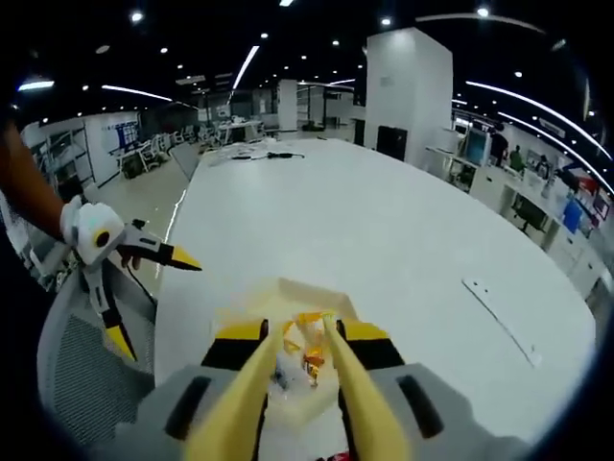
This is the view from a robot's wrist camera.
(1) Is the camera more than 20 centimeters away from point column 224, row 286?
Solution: Yes.
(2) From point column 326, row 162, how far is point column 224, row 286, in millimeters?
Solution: 844 millimeters.
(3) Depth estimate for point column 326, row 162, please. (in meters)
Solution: 0.996 meters.
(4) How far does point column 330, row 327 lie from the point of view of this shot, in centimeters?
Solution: 9.8 centimeters.
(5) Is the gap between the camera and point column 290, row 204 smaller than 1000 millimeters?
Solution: Yes.
